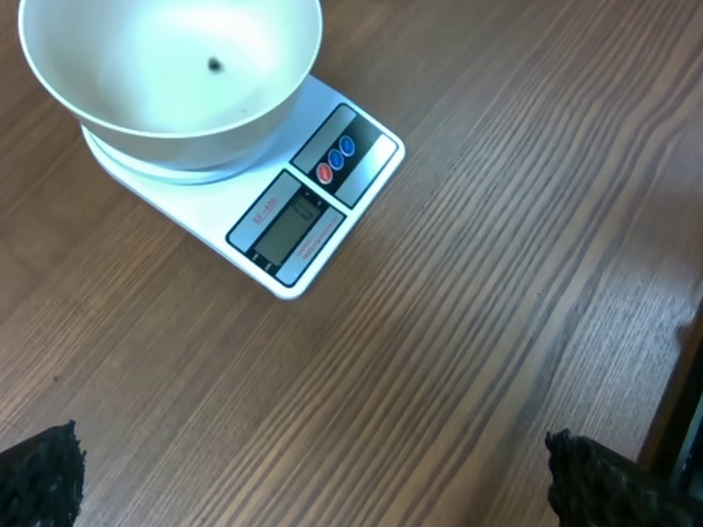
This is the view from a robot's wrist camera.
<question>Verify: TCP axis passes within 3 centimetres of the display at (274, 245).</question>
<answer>No</answer>
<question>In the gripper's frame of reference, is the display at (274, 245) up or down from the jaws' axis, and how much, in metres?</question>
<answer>The gripper's vertical error to the display at (274, 245), expressed in its own frame, is 0.055 metres down.</answer>
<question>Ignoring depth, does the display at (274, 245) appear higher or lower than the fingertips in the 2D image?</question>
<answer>The display at (274, 245) is higher in the 2D image.</answer>
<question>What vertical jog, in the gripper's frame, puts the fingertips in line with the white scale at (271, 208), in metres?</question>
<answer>Go 0.035 metres down.</answer>
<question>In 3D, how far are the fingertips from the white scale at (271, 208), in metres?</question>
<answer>It measures 0.260 metres.</answer>
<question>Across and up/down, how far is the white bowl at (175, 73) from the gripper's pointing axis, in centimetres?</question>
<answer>You'd move 10.3 centimetres to the left and 4.7 centimetres up.</answer>
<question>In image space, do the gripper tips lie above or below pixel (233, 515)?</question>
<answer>In the picture, the gripper tips are above pixel (233, 515).</answer>
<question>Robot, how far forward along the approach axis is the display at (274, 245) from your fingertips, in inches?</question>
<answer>That'd be 9.4 inches.</answer>
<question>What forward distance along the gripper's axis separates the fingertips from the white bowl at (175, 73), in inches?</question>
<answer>About 11.8 inches, forward only.</answer>
